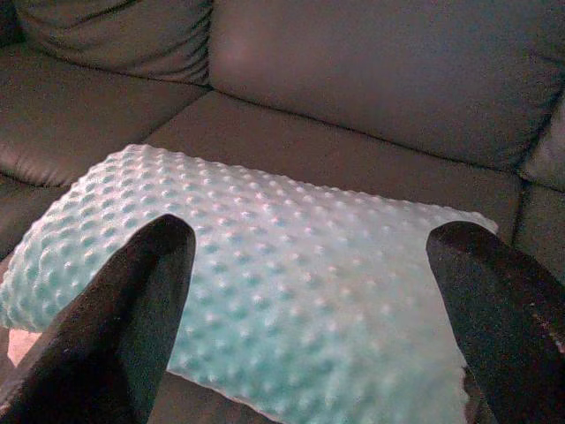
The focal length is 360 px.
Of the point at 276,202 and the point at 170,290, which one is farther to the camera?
the point at 276,202

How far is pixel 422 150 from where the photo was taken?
497 mm

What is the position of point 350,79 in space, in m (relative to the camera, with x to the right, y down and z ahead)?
(0.092, -0.183, 0.497)

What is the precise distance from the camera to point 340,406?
20.7cm

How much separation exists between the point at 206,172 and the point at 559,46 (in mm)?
420

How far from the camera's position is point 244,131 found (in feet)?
1.819

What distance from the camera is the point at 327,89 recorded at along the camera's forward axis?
1.700 feet

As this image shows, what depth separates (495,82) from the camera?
0.432m

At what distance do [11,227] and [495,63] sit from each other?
2.119 ft

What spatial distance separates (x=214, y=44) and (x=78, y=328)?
0.633 m

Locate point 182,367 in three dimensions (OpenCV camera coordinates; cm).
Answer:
(-7.1, 11.1, 24.7)

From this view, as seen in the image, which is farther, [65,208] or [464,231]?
[65,208]

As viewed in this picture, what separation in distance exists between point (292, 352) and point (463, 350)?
154 mm

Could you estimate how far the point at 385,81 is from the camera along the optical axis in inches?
18.81

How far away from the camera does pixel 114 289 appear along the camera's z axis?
64mm

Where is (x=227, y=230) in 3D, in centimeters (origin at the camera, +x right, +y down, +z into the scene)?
(-4.5, 1.6, 28.1)

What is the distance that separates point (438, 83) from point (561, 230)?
0.227 meters

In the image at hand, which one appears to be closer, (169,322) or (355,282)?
(169,322)

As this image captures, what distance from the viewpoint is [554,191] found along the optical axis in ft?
1.468

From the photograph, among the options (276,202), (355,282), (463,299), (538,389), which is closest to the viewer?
(538,389)

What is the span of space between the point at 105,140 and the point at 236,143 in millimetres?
218

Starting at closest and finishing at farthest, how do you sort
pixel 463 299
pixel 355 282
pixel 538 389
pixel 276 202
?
1. pixel 538 389
2. pixel 463 299
3. pixel 355 282
4. pixel 276 202

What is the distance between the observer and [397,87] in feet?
1.555
